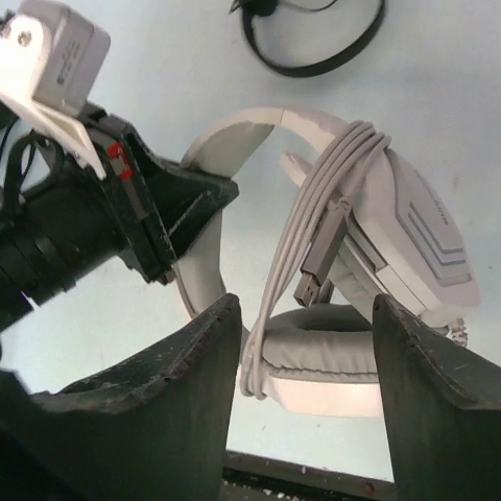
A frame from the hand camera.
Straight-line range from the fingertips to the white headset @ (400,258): 0.076 meters.
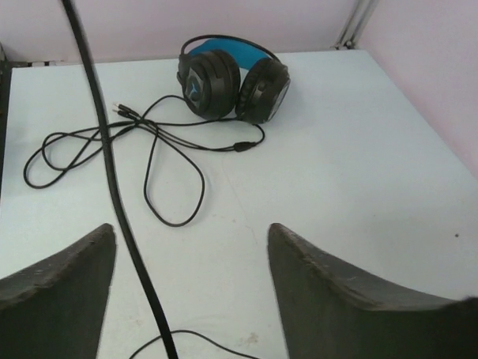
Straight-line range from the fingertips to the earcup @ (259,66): 0.404 meters.
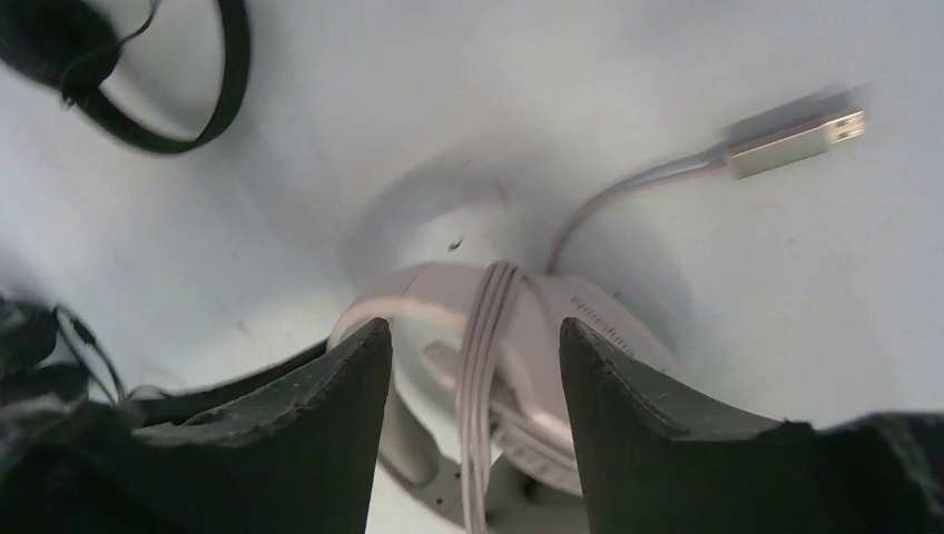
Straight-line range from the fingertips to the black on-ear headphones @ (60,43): 0.349 meters.
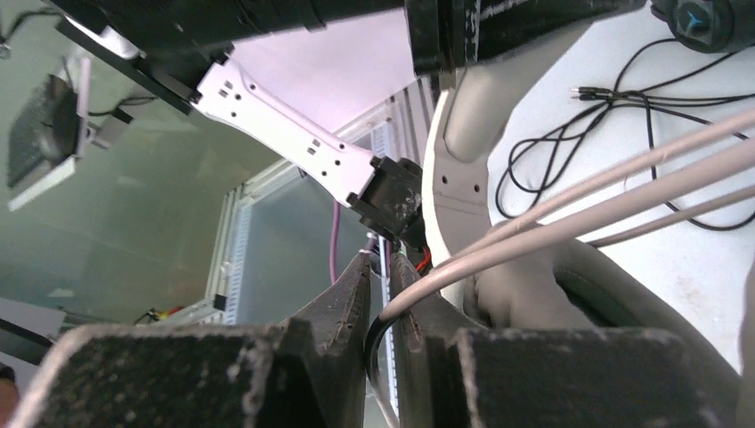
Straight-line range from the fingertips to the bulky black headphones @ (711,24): 0.426 meters.
